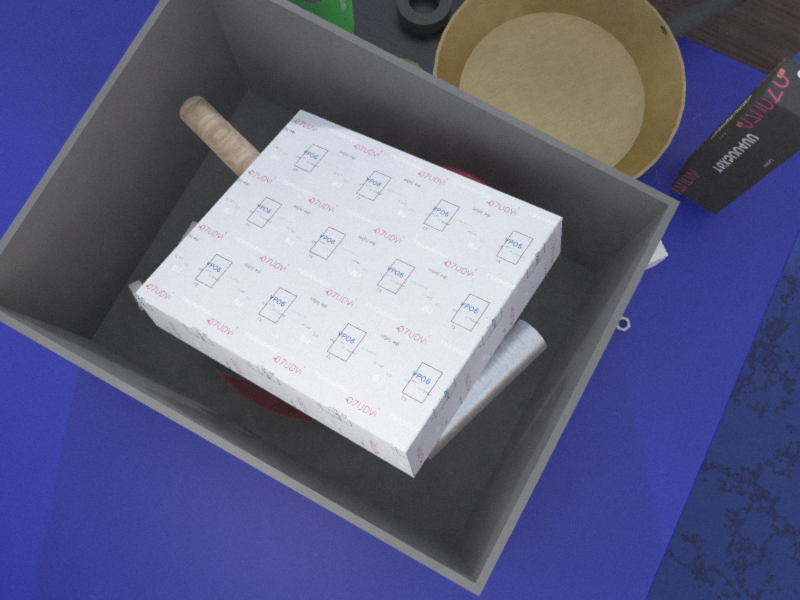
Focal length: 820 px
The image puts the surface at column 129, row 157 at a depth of 0.666 metres.
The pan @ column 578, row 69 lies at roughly 0.824 metres from the camera.
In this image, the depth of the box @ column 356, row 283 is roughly 0.547 metres.
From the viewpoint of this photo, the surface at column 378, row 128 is 0.731 metres away.
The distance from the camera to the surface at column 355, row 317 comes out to 0.533 metres.
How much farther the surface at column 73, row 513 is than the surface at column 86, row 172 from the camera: 0.132 metres.
